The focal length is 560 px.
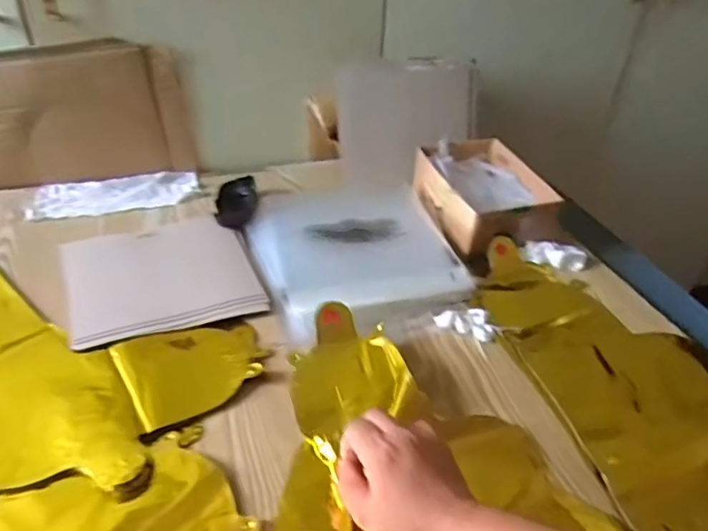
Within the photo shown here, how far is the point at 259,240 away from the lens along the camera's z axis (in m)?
0.70

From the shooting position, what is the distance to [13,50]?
69.7 centimetres

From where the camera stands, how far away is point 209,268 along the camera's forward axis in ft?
2.20

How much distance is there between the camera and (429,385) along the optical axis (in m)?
0.55

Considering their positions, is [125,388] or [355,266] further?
[355,266]

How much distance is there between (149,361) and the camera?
544 mm

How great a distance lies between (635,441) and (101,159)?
0.75 metres

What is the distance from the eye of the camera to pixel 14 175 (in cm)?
76.7

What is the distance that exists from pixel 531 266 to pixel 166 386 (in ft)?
1.44

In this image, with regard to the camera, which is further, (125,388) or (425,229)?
(425,229)

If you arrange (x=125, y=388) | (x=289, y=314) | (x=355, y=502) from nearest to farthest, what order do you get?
(x=355, y=502), (x=125, y=388), (x=289, y=314)

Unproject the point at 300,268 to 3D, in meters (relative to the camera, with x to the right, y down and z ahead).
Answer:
(-0.062, 0.004, 0.644)

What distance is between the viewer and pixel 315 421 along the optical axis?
50.0cm

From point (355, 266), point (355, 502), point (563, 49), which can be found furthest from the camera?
point (563, 49)

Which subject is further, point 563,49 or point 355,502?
point 563,49

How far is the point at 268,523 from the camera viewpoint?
42.0 cm

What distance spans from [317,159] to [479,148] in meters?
0.25

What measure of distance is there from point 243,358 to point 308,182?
1.131 ft

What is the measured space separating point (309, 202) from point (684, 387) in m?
0.49

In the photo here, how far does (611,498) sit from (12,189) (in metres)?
0.80

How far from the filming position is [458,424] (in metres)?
0.49

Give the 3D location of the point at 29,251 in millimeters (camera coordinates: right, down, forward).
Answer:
(-393, -17, 683)

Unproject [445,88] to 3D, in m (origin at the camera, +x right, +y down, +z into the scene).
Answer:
(0.132, -0.254, 0.811)
